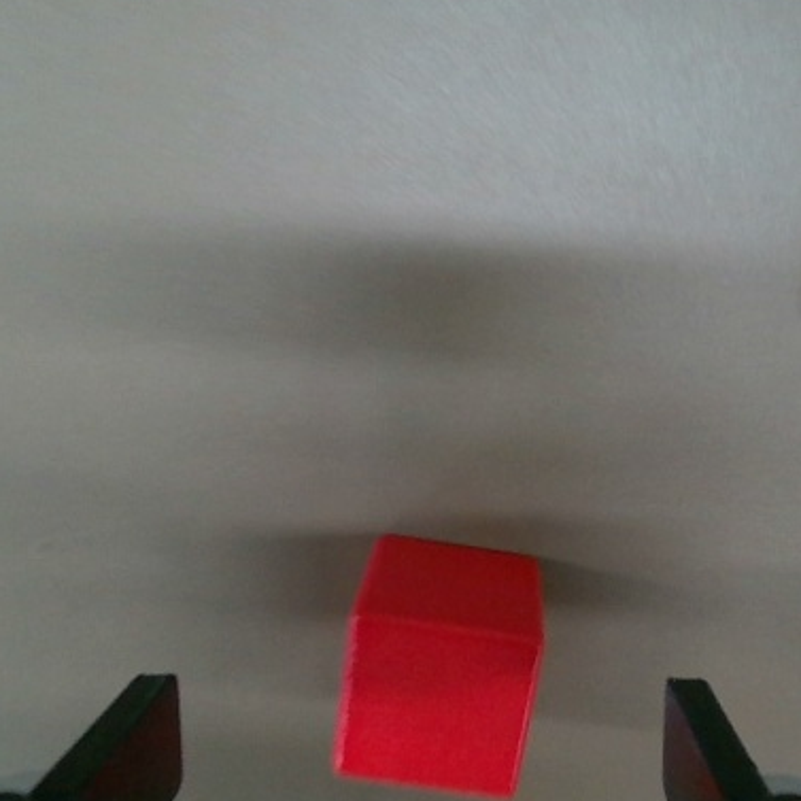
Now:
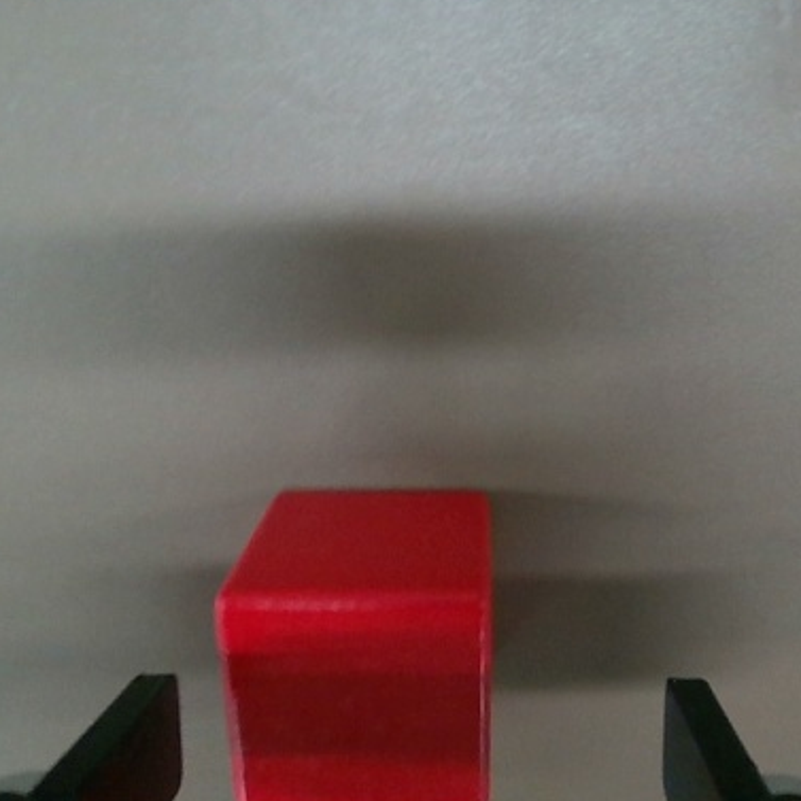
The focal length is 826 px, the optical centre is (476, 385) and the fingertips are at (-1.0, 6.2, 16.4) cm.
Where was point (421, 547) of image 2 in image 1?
[496, 589]
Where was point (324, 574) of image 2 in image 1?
[422, 606]
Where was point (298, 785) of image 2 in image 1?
[382, 758]
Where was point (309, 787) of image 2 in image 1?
[390, 760]
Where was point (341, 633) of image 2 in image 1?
[430, 652]
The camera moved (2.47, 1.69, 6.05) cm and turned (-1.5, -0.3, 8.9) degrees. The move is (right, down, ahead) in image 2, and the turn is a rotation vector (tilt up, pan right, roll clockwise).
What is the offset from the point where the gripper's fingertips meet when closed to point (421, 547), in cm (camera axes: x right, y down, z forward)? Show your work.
In image 1: (496, 589)
Lens distortion: small
Without the rotation = (496, 589) rotated by (1.5, 0.3, -8.9) degrees = (530, 560)
Shift in x = 530 − 421 = 109 px
Pixels from centre = 530 − 476 = 54 px
Depth = (focal length × move right − pixels from centre × move ahead) / shift = (826 × 2.47 − 54 × 6.05) / 109 = (2040.22 − 326.7) / 109 = 1713.52 / 109 = 15.7 cm
Right of the camera = (x − centre x) × depth / focal length = (421 − 476) × 15.7 / 826 = -1.0 cm
Down from the camera = (y − centre y) × depth / focal length = (547 − 385) × 15.7 / 826 = 3.1 cm
From the fingertips = (right, down, depth) − fingertips = (-1.0, 3.1, 15.7) − (-1.0, 6.2, 16.4) = (0.0, -3.1, -0.7) cm
Between the fingers? no
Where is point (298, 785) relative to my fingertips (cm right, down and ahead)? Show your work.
In image 1: (382, 758)
Lens distortion: small
Without the rotation = (382, 758) rotated by (1.5, 0.3, -8.9) degrees = (444, 742)
Shift in x = 444 − 298 = 146 px
Pixels from centre = 444 − 476 = -32 px
Depth = (focal length × move right − pixels from centre × move ahead) / shift = (826 × 2.47 − (-32) × 6.05) / 146 = (2040.22 − (-193.6)) / 146 = 2233.82 / 146 = 15.3 cm
Right of the camera = (x − centre x) × depth / focal length = (298 − 476) × 15.3 / 826 = -3.3 cm
Down from the camera = (y − centre y) × depth / focal length = (785 − 385) × 15.3 / 826 = 7.4 cm
From the fingertips = (right, down, depth) − fingertips = (-3.3, 7.4, 15.3) − (-1.0, 6.2, 16.4) = (-2.3, 1.2, -1.1) cm
Between the fingers? maybe
